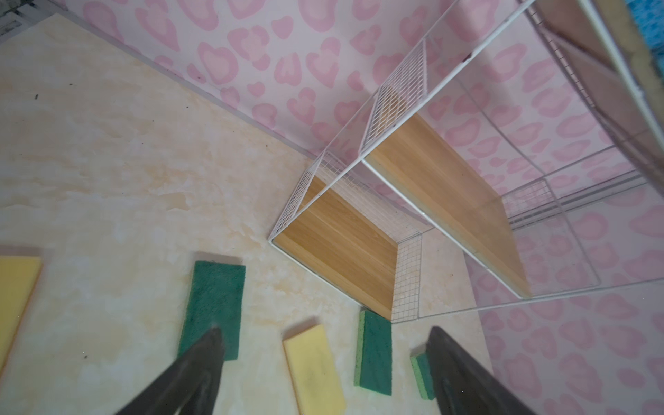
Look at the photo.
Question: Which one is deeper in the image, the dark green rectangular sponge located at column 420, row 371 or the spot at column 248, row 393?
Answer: The dark green rectangular sponge located at column 420, row 371.

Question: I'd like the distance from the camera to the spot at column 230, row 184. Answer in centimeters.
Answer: 41.5 centimeters.

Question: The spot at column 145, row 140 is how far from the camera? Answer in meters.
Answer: 0.365 meters.

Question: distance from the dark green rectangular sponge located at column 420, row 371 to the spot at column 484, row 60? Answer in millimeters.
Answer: 561 millimeters.

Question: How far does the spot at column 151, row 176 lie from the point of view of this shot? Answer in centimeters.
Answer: 34.8 centimeters.

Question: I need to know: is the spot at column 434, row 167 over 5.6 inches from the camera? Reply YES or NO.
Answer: YES.

